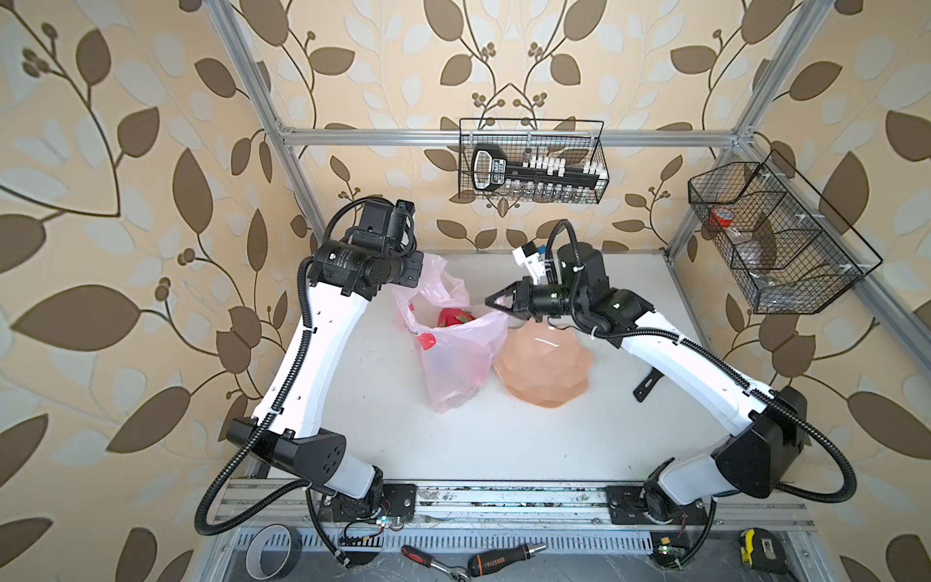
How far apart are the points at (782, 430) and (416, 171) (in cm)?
95.3
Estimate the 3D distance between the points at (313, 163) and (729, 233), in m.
1.092
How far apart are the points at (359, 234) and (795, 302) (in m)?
0.784
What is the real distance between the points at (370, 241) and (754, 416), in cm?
53.0
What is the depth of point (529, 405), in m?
0.848
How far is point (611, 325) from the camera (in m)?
0.539
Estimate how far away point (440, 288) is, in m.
0.698
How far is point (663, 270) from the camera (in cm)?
120.0
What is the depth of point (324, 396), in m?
0.442
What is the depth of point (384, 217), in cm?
50.1
